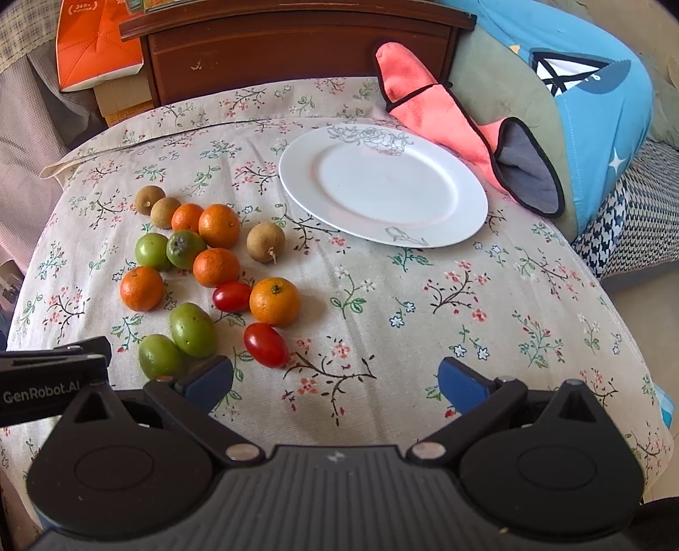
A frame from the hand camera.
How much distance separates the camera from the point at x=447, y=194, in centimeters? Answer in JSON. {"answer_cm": 29.4}
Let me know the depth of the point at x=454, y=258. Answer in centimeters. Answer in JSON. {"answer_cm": 24.8}
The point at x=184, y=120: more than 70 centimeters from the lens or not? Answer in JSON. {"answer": false}
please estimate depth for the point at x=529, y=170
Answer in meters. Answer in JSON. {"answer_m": 0.305}
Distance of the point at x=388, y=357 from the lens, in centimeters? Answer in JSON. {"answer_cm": 19.2}
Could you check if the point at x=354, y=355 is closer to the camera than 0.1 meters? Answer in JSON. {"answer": false}
